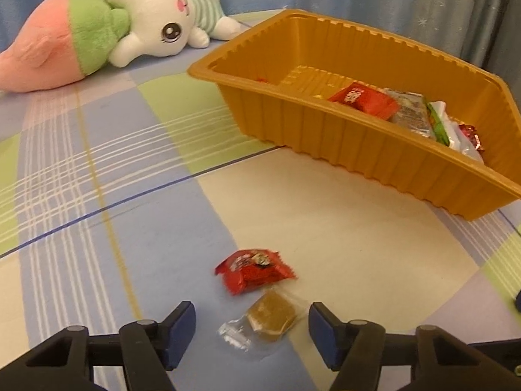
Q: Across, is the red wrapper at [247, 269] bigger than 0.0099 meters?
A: Yes.
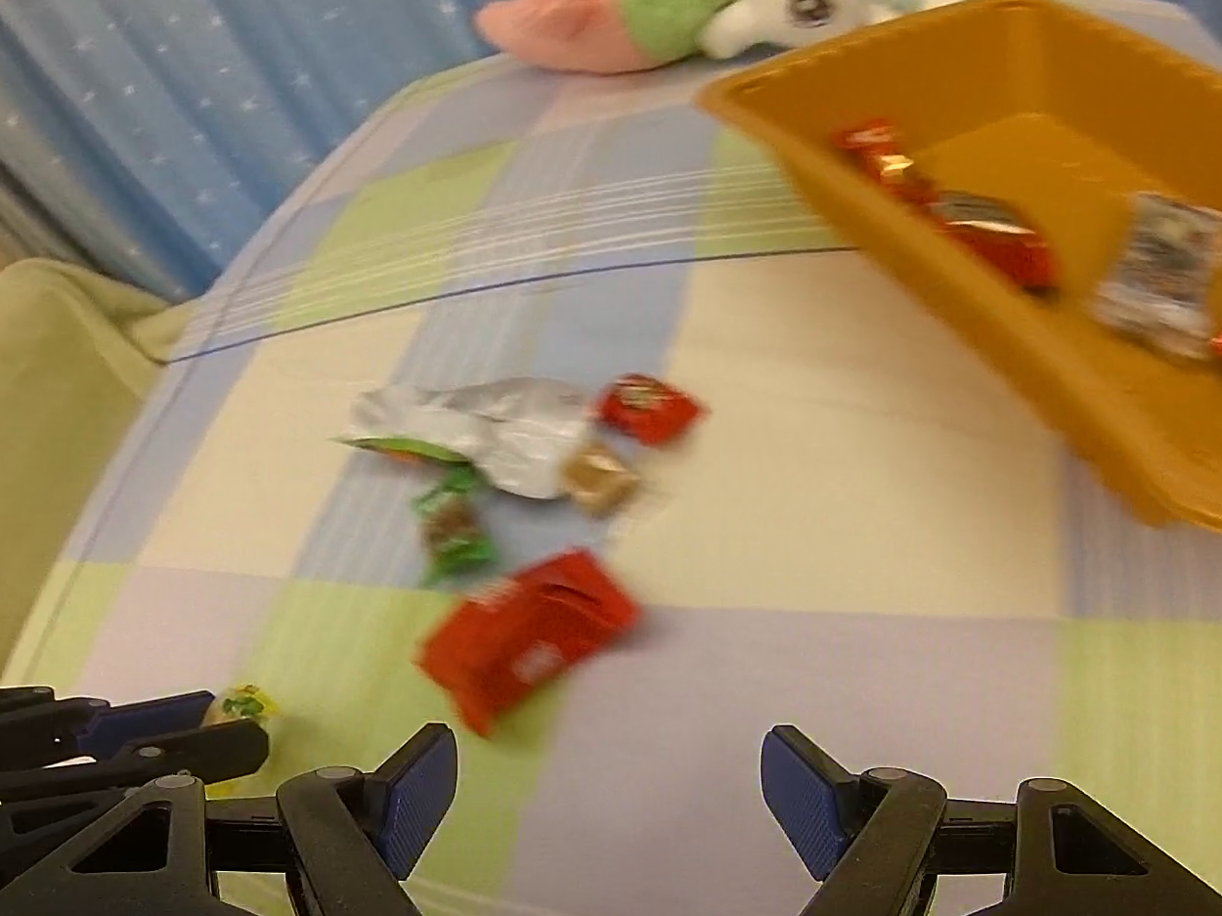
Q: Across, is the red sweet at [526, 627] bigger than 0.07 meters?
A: No.
